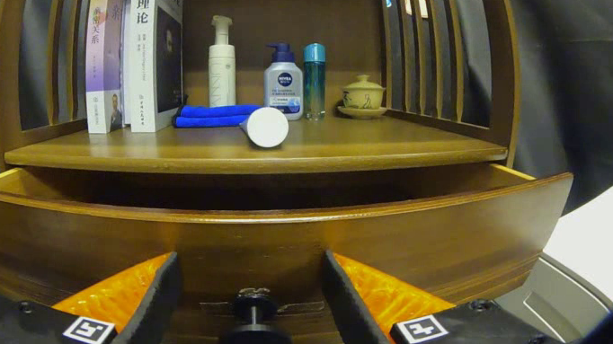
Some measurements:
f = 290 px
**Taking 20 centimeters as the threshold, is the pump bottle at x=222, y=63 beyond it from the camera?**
yes

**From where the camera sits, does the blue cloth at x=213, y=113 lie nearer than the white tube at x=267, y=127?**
no

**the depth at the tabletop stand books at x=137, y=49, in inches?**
about 11.8 inches

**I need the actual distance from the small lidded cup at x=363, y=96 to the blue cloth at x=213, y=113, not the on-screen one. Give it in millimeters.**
about 253 millimeters

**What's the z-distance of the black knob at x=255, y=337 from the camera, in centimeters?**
about 11.2 centimeters

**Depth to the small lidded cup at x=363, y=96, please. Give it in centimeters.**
about 48.1 centimeters

